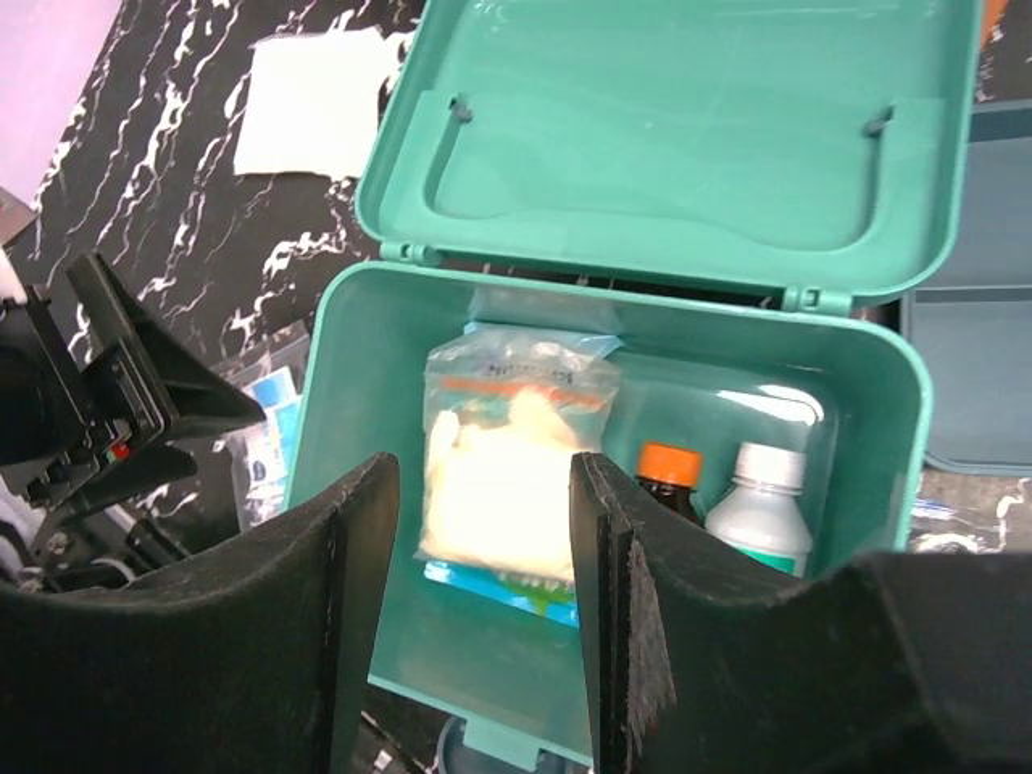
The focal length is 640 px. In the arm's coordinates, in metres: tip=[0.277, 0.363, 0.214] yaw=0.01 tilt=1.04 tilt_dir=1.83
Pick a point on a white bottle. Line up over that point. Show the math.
White bottle: pixel (758, 520)
Spot straight below the gripper: (635, 464)
Error right in the image ≈ 0.060 m
Error up in the image ≈ -0.024 m
Image right, in the arm's axes = (cos(yaw), sin(yaw)) = (cos(0.01), sin(0.01)) = (1.000, 0.010)
Image up, in the arm's axes = (-sin(yaw), cos(yaw)) = (-0.010, 1.000)
Move = error right × image right + error up × image up = 0.060 × (1.000, 0.010) + (-0.024) × (-0.010, 1.000) = (0.060, -0.023) m
New position = tip + move = (0.277, 0.363) + (0.060, -0.023) = (0.337, 0.340) m
Distance to move = √(0.060² + (-0.023)²) = 0.064 m
Lined up before moving (within 0.02 m)? 0.064 ≥ 0.02, so no
